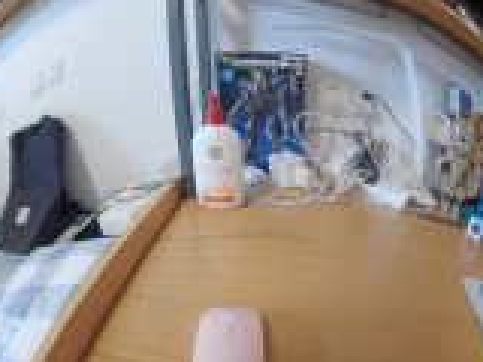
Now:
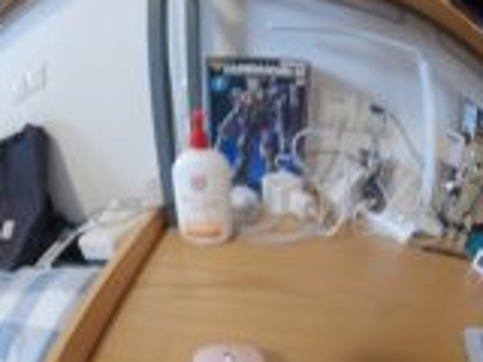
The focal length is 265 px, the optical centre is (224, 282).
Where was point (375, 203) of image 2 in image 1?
[370, 175]
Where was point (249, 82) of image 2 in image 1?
[253, 74]
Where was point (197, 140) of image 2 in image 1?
[213, 116]
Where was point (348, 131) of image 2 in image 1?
[344, 116]
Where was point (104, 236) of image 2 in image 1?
[122, 212]
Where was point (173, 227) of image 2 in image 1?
[190, 197]
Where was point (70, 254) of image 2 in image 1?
[88, 233]
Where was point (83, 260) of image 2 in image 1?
[101, 236]
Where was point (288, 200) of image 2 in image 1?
[292, 174]
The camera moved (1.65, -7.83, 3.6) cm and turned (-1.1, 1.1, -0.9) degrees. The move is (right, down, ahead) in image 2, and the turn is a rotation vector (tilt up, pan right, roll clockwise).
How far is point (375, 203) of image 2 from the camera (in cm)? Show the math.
In image 1: (370, 175)
Lens distortion: too large to triangulate
Depth by eye ≈ 41.3 cm
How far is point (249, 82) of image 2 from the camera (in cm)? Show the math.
In image 1: (253, 74)
Lens distortion: too large to triangulate
Depth by eye ≈ 38.1 cm
